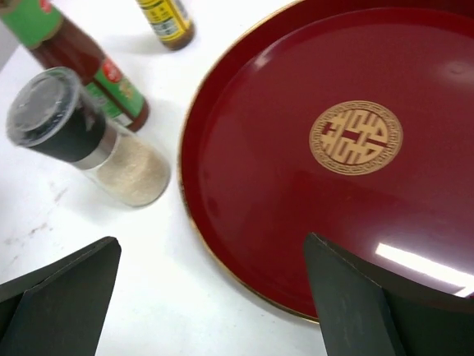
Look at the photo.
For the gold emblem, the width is three inches.
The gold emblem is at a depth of ten inches.
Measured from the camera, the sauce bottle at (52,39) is ten inches away.
